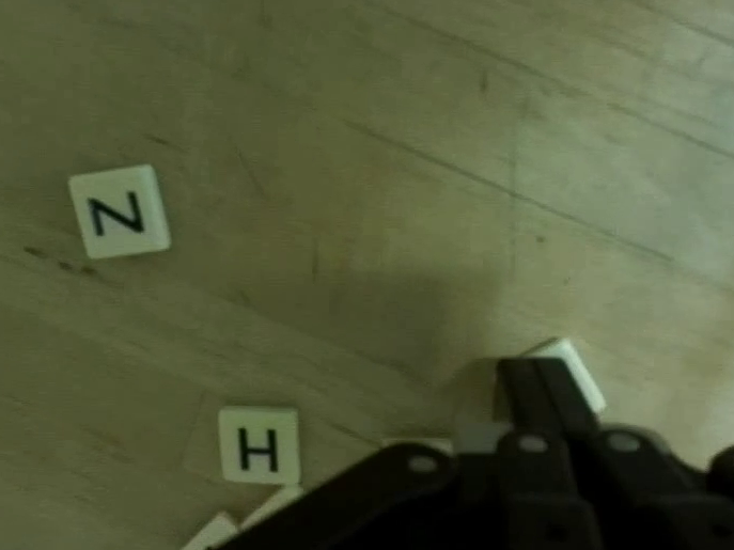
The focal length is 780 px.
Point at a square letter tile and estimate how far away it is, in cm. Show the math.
Location: (116, 197)
Endpoints: (113, 169), (126, 254)
Apparent size = sqrt((126 - 113)^2 + (254 - 169)^2) = 86 px
Real size ≈ 1.8 cm
Distance = focal length * real size / apparent size = 780 * 1.8 / 86 = 16.3 cm
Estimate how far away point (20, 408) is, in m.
0.196
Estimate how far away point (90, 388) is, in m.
0.191
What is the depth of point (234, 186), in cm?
17.1
